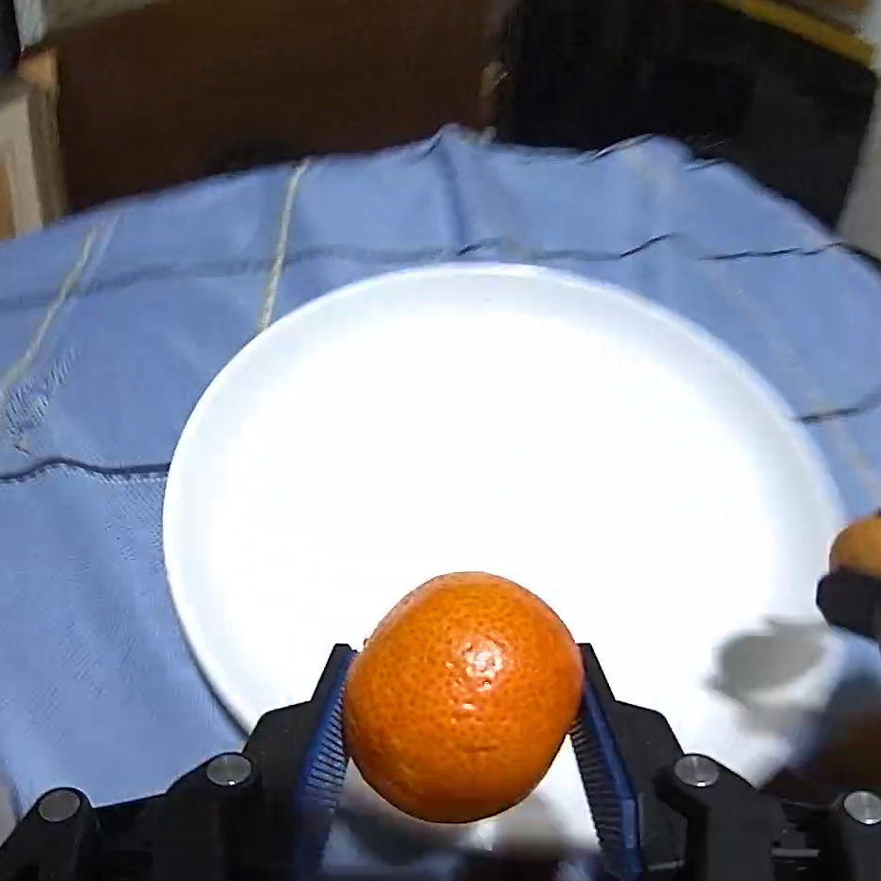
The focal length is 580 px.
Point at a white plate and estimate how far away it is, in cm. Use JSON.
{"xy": [540, 429], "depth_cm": 25.4}
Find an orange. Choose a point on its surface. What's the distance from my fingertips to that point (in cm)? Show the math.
Where the fingertips would meet: pixel (459, 669), depth ≈ 13.1 cm
Orange: pixel (460, 698), depth ≈ 8.6 cm
Ahead = object depth − fingertip depth = 8.6 − 13.1 = -4.5 cm
Right of the fingertips ≈ 0.0 cm
Down from the fingertips ≈ -0.7 cm
Total distance = √(ahead² + right² + down²) = √((-4.5)² + 0.0² + (-0.7)²) = 4.6 cm
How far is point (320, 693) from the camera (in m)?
0.099
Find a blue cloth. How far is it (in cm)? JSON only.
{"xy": [71, 344], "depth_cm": 27.8}
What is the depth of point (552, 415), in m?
0.259
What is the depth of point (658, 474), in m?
0.245
